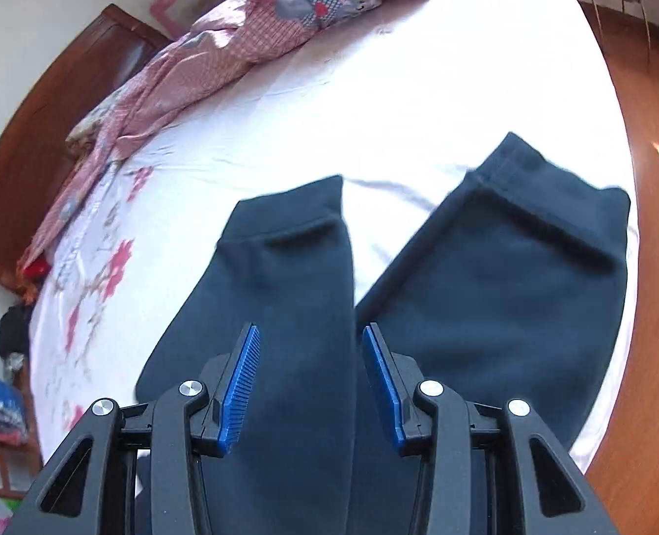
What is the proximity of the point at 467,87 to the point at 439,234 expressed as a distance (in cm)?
16.7

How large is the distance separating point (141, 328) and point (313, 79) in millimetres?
390

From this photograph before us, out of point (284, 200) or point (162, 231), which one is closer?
point (284, 200)

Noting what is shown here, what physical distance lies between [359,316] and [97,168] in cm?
104.3

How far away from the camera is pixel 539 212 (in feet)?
0.486

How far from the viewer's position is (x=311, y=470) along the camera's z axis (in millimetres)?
146

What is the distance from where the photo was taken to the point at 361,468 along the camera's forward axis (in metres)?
0.138

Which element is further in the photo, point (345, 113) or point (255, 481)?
point (345, 113)

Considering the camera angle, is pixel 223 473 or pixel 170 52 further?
pixel 170 52

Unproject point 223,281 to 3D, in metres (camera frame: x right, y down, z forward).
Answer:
(-0.089, 0.013, 0.247)

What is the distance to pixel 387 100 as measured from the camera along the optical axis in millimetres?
265

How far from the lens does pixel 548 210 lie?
0.477ft

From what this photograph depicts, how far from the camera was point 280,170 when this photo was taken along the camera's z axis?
297 millimetres

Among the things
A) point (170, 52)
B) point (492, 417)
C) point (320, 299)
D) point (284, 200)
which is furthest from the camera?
point (170, 52)

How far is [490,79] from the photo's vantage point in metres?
0.218

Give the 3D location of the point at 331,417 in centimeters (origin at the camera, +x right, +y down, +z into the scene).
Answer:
(0.2, 8.5, 15.7)

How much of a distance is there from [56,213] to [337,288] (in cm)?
123.0

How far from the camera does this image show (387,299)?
180 millimetres

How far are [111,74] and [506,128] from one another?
2014 millimetres

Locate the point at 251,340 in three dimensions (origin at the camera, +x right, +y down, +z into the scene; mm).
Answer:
(-28, 27, 106)

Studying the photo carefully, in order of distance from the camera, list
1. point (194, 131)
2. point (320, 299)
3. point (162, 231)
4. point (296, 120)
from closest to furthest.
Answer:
point (320, 299) → point (296, 120) → point (162, 231) → point (194, 131)

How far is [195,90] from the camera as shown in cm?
53.8

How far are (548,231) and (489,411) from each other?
0.122 m
